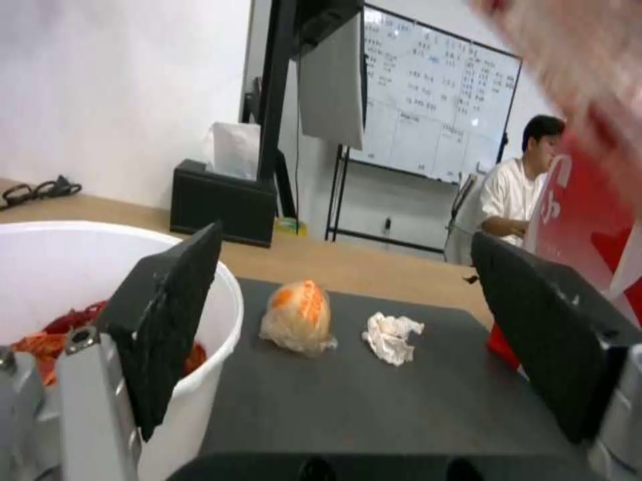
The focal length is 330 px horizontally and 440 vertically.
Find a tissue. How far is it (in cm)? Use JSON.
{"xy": [390, 336], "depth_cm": 43.4}
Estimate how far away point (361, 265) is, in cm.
71.9
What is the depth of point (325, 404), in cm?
33.5
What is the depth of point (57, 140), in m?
0.66
